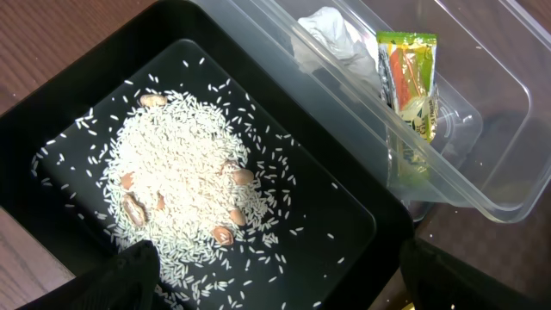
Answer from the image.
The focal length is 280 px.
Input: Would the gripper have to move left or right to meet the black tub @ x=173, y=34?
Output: Left.
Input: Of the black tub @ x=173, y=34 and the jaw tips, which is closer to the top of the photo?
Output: The black tub @ x=173, y=34.
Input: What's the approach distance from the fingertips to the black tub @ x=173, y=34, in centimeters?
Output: ~18.9 cm.
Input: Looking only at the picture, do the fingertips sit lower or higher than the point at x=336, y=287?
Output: Higher.
